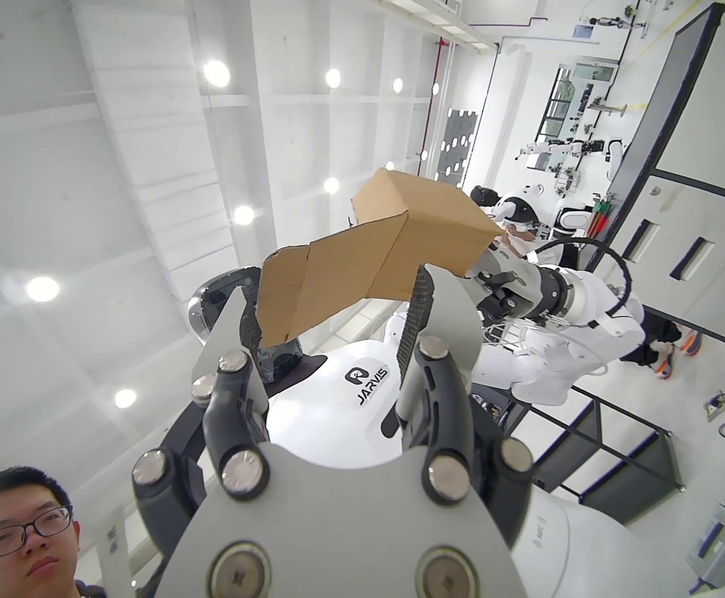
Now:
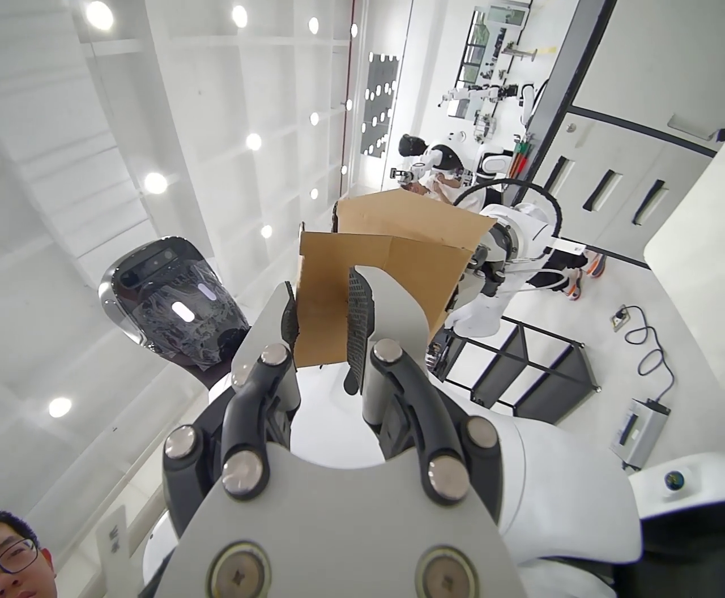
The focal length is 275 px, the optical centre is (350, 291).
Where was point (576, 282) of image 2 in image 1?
[667, 359]
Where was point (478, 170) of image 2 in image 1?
[555, 224]
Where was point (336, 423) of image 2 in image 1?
[368, 466]
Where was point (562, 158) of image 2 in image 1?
[645, 221]
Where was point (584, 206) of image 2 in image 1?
[672, 274]
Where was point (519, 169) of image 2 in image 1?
[598, 228]
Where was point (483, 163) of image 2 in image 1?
[562, 218]
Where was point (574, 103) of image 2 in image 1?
[658, 166]
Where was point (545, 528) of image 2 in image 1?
out of view
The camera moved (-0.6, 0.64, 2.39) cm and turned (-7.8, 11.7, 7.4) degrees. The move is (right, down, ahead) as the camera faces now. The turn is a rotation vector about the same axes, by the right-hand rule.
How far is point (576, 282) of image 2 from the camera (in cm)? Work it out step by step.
In image 1: (667, 359)
Lens distortion: too large to triangulate
Depth by eye ≈ 211.8 cm
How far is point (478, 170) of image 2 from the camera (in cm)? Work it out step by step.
In image 1: (555, 224)
Lens distortion: too large to triangulate
Depth by eye ≈ 224.0 cm
